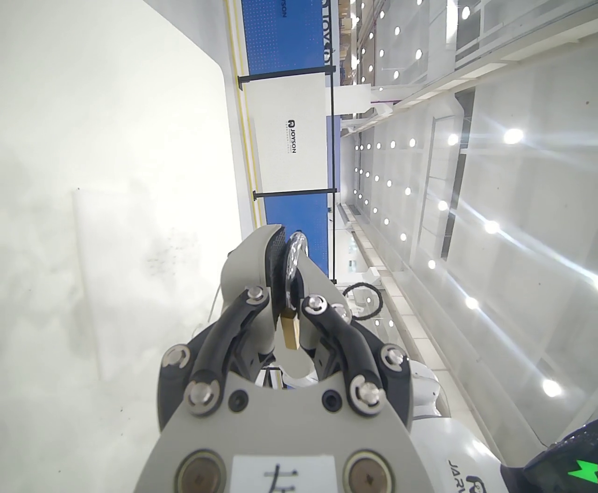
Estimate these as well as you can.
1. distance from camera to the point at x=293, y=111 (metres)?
2.761 metres from the camera.
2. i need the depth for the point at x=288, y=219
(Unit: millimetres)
Looks like 3430 millimetres.
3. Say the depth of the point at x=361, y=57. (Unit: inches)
Estimated at 335.0 inches.
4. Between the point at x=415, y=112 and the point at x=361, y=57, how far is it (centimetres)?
Close to 339.1 centimetres.
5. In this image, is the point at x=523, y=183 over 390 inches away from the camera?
nope
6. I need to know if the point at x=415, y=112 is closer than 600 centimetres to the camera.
nope
